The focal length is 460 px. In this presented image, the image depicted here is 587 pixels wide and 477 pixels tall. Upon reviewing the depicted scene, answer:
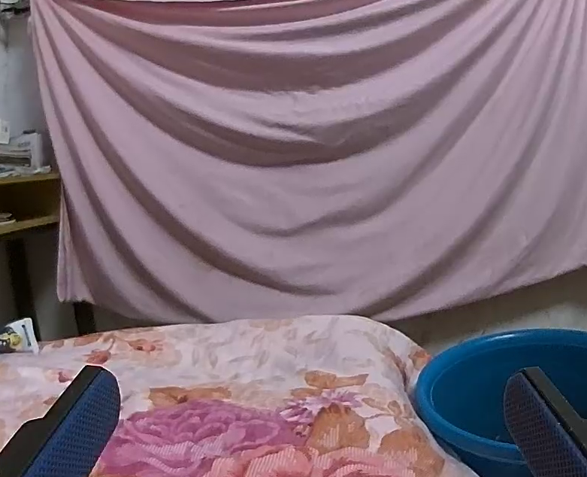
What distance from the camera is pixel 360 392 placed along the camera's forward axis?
0.345 metres

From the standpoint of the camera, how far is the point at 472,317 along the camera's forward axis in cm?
128.8

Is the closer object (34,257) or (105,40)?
(105,40)

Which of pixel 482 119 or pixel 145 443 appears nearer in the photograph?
pixel 145 443

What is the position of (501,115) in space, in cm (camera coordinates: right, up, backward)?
(56.7, 33.6, -114.2)

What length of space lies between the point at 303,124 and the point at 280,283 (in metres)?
0.436

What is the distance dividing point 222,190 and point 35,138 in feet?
2.225

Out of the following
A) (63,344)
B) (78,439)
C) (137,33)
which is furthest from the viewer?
(137,33)

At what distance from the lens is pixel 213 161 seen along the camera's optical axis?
4.247 ft

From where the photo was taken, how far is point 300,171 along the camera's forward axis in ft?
4.157

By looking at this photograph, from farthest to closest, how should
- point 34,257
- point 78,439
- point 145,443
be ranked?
point 34,257 > point 145,443 > point 78,439

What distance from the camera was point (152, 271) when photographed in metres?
1.285

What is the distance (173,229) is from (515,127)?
0.996m

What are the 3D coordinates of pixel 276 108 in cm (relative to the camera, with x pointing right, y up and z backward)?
(-4.9, 35.7, -124.3)

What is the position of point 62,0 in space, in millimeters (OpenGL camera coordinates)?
(-780, 794, -1263)

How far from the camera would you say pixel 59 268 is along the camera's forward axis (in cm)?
131.6

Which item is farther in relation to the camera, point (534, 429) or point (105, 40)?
point (105, 40)

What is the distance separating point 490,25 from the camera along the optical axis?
1.109m

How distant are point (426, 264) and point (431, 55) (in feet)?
1.880

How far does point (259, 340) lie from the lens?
0.503 m

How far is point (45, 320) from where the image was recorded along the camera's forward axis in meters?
1.543

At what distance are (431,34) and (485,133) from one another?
0.310m

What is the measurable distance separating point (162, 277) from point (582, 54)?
137.2cm
